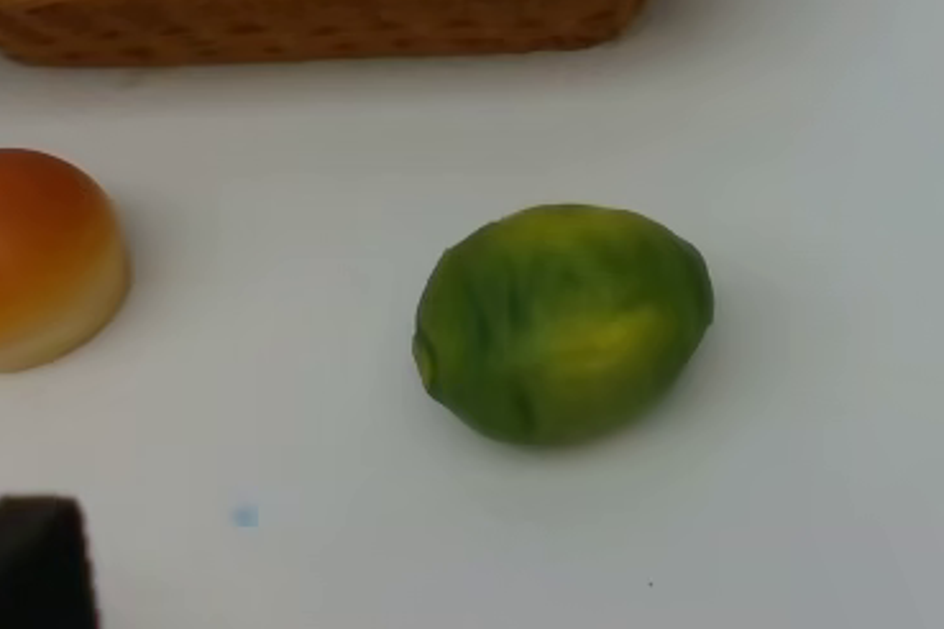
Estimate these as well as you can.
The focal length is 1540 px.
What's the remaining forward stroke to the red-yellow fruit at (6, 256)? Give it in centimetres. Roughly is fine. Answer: Approx. 30 centimetres.
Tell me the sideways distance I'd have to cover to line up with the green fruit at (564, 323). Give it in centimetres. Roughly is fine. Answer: 2 centimetres to the left.
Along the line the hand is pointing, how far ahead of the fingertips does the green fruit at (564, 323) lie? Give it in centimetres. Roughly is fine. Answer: Approx. 25 centimetres.
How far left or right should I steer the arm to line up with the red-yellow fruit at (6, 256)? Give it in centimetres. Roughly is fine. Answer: 18 centimetres to the left.
